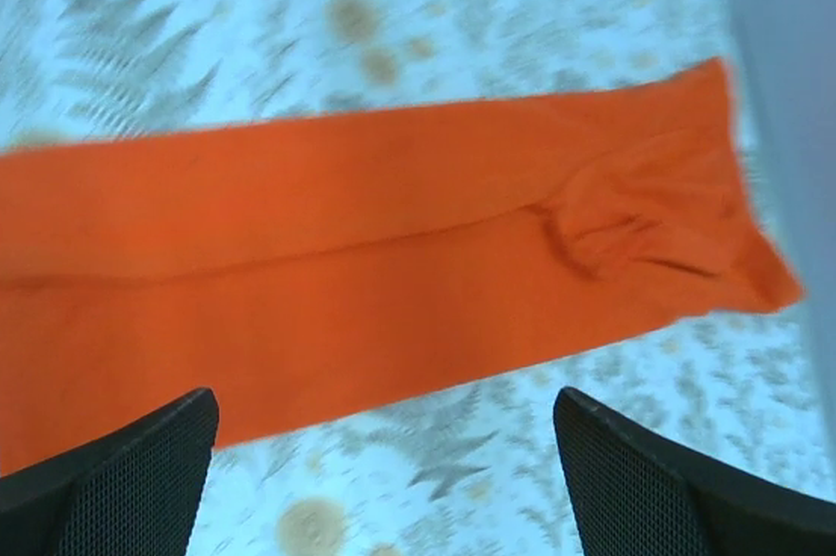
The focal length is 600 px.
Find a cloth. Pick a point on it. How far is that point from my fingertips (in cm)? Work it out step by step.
Where the fingertips would meet: pixel (383, 402), depth ≈ 14.9 cm
Cloth: pixel (319, 269), depth ≈ 40.7 cm
Ahead = object depth − fingertip depth = 40.7 − 14.9 = 25.8 cm
Right of the fingertips ≈ -4.6 cm
Down from the fingertips ≈ -5.7 cm
Total distance = √(ahead² + right² + down²) = √(25.8² + (-4.6)² + (-5.7)²) = 26.8 cm
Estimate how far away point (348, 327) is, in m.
0.410
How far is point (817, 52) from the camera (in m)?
0.507
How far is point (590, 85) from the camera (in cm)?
49.5
